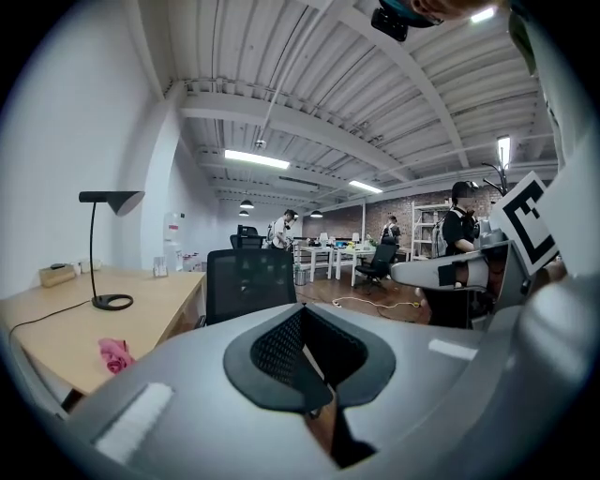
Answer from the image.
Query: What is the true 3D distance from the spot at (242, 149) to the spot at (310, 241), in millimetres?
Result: 2728mm
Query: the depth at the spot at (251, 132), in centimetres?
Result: 224.2cm
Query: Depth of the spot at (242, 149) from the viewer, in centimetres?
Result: 278.4cm
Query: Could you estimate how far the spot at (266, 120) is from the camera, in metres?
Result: 1.547m
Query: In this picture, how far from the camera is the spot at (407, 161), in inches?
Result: 108.5in
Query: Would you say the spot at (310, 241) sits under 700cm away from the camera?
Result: yes
